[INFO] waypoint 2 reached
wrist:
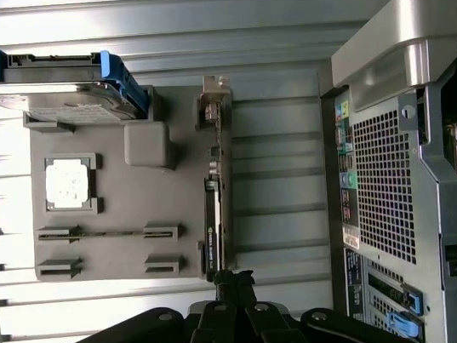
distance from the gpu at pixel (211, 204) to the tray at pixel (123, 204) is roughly 4.8 in
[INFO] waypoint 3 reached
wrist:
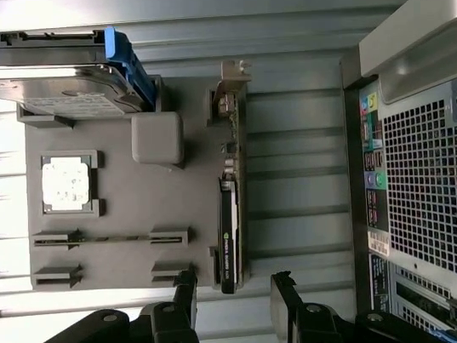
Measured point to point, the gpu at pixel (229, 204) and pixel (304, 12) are 8.6 in apart.
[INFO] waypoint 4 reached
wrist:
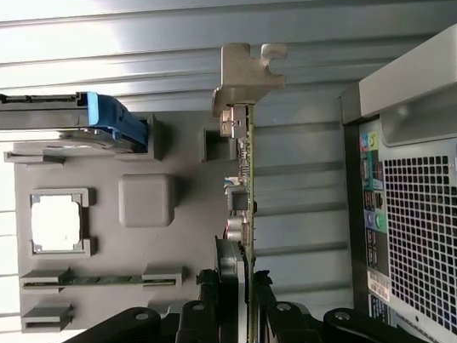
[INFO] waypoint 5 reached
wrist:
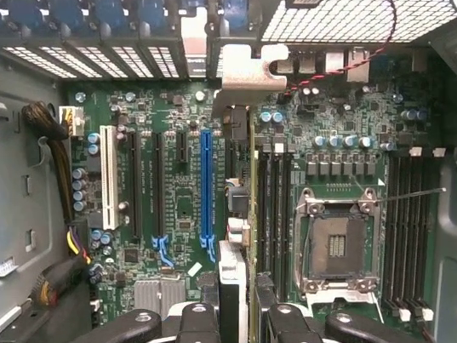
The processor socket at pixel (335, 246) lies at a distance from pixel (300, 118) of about 4.6 in.
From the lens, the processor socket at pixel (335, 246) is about 11.8 in away.
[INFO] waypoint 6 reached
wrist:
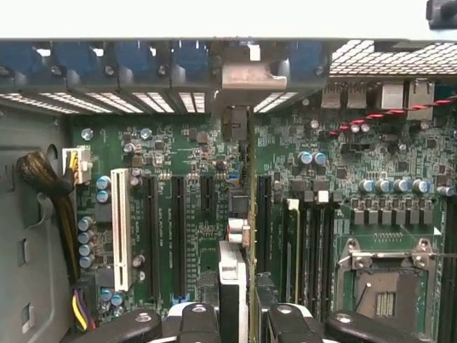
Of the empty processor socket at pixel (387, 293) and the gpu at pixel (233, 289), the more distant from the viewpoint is the empty processor socket.
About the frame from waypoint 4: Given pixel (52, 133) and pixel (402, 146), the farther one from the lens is pixel (402, 146).
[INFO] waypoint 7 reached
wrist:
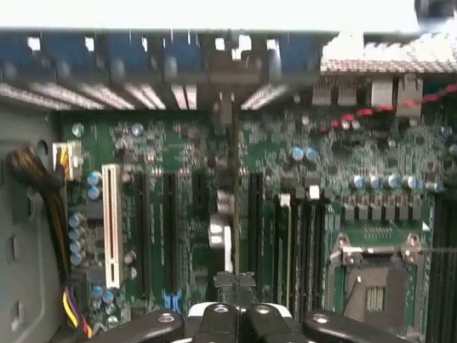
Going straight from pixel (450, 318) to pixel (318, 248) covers 4.9 in.
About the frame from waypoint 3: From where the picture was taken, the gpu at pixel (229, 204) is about 10.0 in away.
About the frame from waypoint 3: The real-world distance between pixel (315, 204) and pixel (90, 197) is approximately 8.7 in.
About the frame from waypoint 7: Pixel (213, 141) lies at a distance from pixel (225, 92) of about 3.2 in.
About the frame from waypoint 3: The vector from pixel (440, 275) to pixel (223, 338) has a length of 8.2 in.
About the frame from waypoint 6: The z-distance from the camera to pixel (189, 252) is 9.7 in.
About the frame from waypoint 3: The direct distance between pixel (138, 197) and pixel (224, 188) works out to 4.3 in.
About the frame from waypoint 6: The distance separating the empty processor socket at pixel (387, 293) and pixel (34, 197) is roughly 10.1 in.
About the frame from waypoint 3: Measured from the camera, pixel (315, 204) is 13.4 in away.
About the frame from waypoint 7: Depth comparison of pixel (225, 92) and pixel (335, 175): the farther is pixel (335, 175).
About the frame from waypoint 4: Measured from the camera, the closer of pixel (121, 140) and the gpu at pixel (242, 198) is the gpu at pixel (242, 198).
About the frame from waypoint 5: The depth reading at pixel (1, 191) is 7.7 in.
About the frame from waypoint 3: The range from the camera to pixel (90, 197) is 12.2 in.
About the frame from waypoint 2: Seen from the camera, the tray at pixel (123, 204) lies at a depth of 14.0 in.
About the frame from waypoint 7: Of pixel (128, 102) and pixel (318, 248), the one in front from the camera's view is pixel (128, 102).
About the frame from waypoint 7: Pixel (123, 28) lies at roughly 3.5 in from the camera.
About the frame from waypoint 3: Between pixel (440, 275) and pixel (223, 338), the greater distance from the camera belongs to pixel (223, 338).
